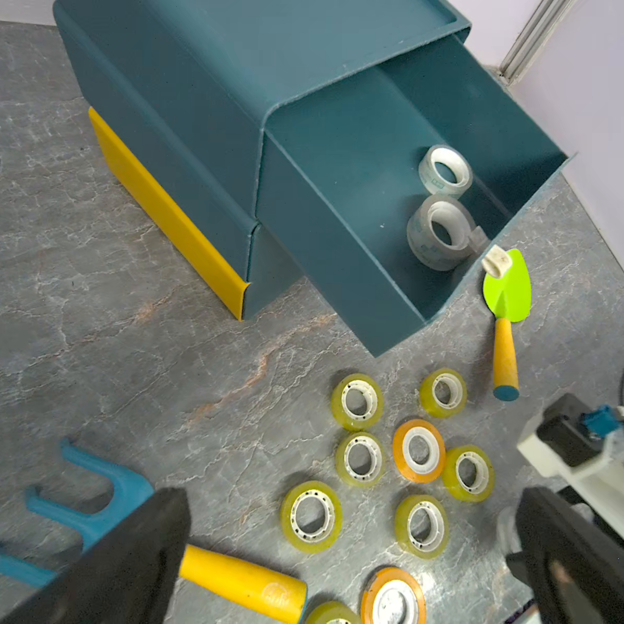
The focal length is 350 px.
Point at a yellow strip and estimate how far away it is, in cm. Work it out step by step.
Pixel: (129, 170)
Opposite edges: (93, 126), (243, 301)
Apparent span = √((243 − 93)² + (301 − 126)²) = 230 px
Physical span ≈ 19.7 cm
Depth = focal length × physical span ÷ apparent span = 350 × 19.7 ÷ 230 = 30.0 cm
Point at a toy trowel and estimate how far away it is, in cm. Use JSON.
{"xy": [506, 291], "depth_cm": 46.1}
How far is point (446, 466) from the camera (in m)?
0.340
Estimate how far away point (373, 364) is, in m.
0.368
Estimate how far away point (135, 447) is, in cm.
27.6
